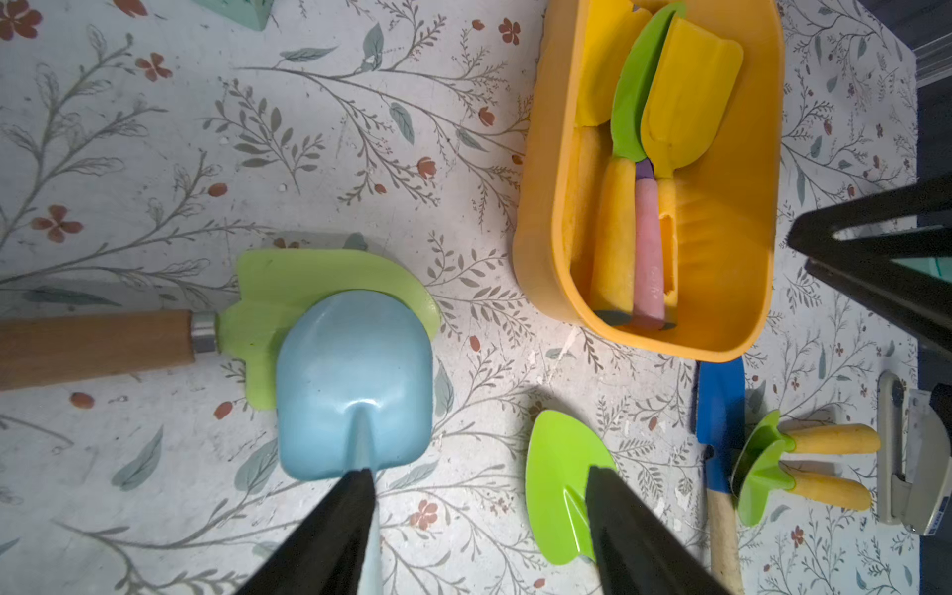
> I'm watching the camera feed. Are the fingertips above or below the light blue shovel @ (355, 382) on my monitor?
Below.
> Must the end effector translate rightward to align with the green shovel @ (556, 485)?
Yes.
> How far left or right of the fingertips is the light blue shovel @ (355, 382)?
5.7 cm to the left.
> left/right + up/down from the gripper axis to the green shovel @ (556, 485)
5.3 cm to the right, then 11.0 cm down.
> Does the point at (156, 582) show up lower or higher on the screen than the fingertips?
Lower.
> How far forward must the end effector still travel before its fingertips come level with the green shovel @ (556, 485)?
7.8 cm.
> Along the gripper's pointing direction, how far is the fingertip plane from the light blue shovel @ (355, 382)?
6.5 cm.
